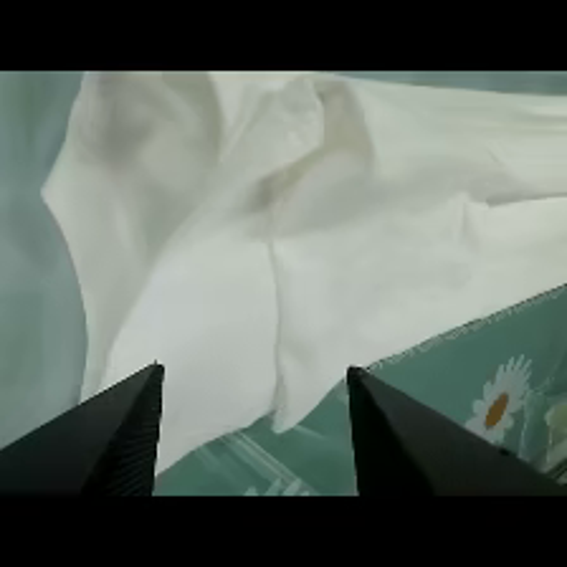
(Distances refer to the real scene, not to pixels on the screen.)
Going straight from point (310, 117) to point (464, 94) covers 13 cm.
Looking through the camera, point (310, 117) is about 28 cm away.
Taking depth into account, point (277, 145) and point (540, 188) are 27 cm apart.
